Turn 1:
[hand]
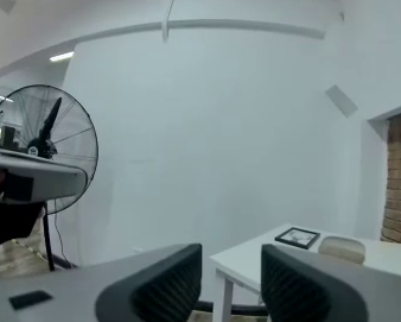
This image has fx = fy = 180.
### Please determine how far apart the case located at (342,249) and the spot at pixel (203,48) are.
It comes to 56.2 in.

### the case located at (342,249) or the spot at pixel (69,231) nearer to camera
That's the case located at (342,249).

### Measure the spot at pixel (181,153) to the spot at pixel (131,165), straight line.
That's roughly 14.8 in.

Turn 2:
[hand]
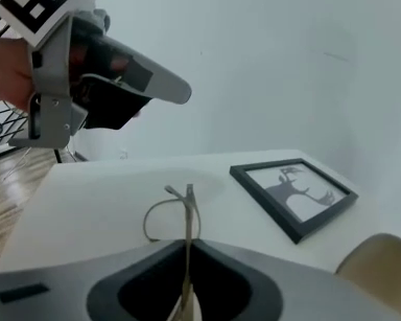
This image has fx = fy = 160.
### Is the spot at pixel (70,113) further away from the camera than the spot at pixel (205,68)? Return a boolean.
false

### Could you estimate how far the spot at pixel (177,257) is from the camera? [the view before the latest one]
Approximately 3.6 in.

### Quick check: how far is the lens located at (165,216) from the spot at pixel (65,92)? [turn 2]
That's roughly 6.1 in.

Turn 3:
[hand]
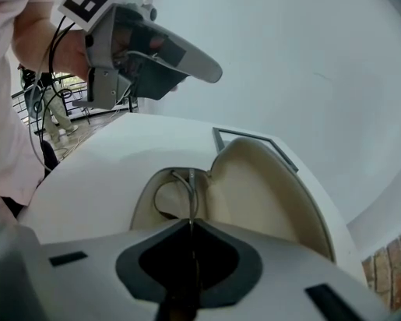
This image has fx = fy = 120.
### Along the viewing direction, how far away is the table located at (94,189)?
Depth: 4.9 in.

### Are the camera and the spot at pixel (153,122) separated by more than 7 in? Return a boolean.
true

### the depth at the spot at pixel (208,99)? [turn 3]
I'd say 30.1 in.

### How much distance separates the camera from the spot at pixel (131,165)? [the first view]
Close to 49.0 in.

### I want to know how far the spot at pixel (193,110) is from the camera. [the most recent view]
The depth is 35.8 in.

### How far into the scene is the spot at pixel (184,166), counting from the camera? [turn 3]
About 7.8 in from the camera.

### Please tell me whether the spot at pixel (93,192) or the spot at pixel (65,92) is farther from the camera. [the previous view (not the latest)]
The spot at pixel (93,192) is further away.

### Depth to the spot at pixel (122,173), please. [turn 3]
6.2 in or so.

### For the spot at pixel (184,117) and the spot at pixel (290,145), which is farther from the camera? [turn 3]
The spot at pixel (184,117) is the farther one.

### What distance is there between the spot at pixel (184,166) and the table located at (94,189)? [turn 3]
approx 5.7 in

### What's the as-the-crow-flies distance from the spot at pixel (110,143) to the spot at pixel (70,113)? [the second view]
About 45.3 in apart.

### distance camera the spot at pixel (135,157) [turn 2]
The camera is 38.8 in from the spot at pixel (135,157).

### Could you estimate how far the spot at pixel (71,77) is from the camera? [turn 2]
Close to 3.9 in.

